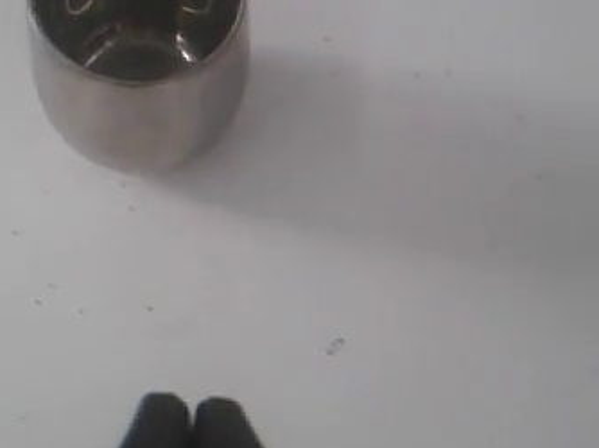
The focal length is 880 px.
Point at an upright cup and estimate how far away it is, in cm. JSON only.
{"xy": [137, 31], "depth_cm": 34.5}
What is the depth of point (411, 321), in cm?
32.1
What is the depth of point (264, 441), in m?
0.305
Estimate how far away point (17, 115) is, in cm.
34.9
